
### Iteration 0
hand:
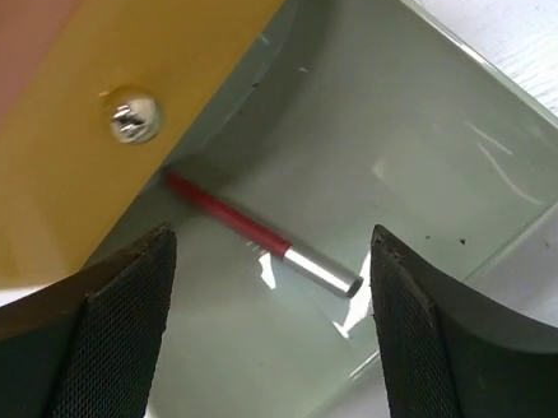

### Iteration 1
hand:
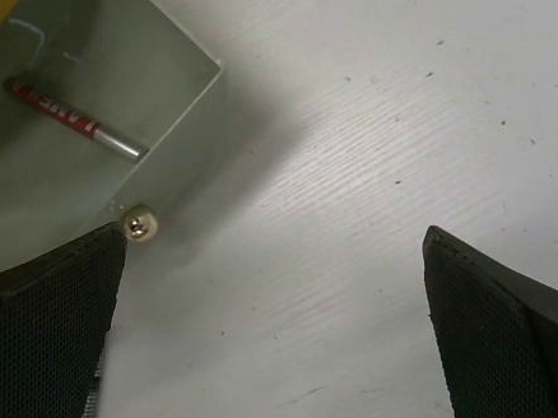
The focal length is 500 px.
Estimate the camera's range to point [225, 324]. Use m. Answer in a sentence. I'd estimate 0.337 meters.
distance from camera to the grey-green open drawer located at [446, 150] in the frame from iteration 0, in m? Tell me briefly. 0.234 meters from the camera.
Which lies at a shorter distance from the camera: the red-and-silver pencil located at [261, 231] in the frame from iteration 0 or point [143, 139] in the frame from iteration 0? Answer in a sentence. I'd say point [143, 139] in the frame from iteration 0.
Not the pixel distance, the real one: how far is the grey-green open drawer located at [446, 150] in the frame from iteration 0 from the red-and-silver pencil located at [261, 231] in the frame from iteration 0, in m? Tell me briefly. approx 0.115 meters
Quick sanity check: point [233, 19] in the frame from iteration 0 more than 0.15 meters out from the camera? yep
